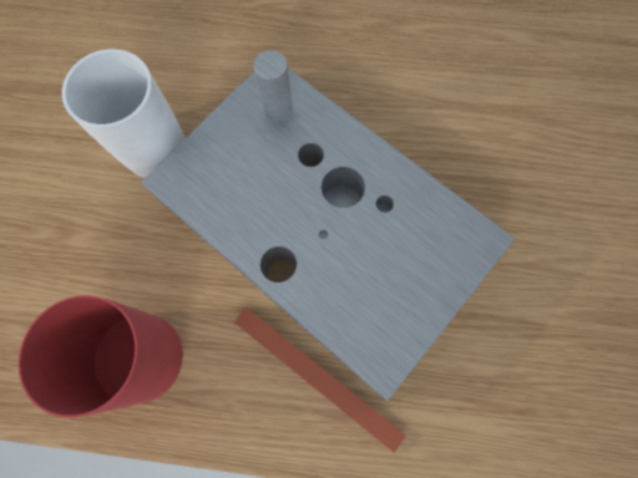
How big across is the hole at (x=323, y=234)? 6 millimeters
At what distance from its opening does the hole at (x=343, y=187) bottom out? 34 millimeters
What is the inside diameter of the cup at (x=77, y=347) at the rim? 59 millimeters
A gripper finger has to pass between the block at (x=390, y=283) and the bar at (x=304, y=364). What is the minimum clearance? 9 millimeters
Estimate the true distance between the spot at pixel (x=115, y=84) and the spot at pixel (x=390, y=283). 226 millimeters
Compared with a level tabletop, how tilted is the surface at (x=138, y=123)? 90 deg
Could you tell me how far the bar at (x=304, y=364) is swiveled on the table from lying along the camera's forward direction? 48 deg
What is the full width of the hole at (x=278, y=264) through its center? 24 millimeters
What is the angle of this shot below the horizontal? 75 deg
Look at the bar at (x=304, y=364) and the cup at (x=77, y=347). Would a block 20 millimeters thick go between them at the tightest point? Yes
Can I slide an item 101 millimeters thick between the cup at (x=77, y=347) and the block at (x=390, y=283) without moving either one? No
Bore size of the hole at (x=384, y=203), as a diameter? 12 millimeters
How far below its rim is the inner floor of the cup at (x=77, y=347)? 79 millimeters
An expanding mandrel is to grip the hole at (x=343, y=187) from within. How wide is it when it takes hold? 29 millimeters
